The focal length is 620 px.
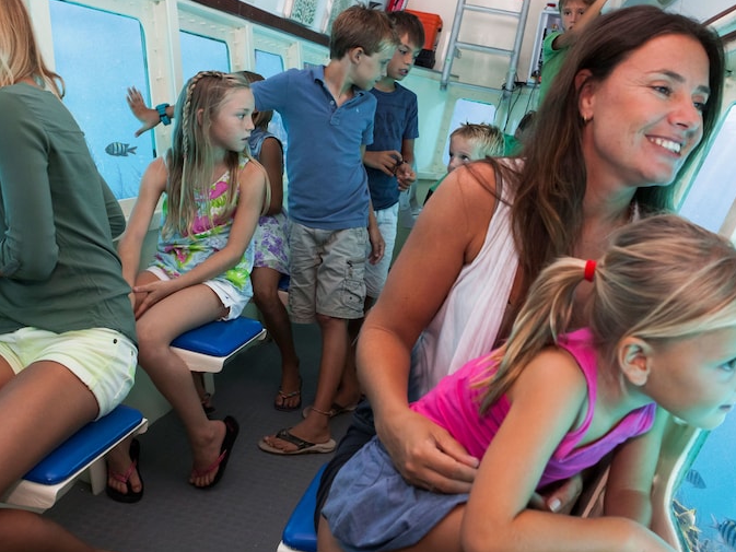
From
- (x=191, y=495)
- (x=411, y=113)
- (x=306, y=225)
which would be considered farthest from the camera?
(x=411, y=113)

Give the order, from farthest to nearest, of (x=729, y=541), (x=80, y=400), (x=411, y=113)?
(x=411, y=113), (x=80, y=400), (x=729, y=541)

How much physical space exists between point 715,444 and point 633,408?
482mm

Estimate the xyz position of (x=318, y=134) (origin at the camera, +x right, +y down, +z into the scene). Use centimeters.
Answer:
(-22, -64, 282)

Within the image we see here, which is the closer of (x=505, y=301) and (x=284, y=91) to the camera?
(x=505, y=301)

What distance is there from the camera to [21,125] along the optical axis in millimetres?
1603

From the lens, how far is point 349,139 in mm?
2894

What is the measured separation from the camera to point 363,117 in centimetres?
296

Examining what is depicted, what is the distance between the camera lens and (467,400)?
110 cm

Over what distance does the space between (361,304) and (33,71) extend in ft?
5.35

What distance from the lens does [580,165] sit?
1.22m

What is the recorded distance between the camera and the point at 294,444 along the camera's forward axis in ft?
9.03

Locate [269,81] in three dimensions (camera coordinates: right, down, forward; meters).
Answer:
(-0.44, -0.88, 2.83)

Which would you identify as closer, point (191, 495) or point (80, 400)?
point (80, 400)

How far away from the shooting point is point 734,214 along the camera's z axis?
1237 millimetres

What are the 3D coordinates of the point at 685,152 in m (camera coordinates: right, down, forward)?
(0.60, -0.23, 1.11)

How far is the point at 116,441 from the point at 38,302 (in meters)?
0.44

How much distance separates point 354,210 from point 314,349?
1.23 meters

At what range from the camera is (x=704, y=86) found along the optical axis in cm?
112

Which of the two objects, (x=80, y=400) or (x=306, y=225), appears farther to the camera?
(x=306, y=225)

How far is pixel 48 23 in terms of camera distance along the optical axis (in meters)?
2.35

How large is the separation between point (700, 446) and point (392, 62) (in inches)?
105

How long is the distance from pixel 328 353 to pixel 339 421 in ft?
1.39
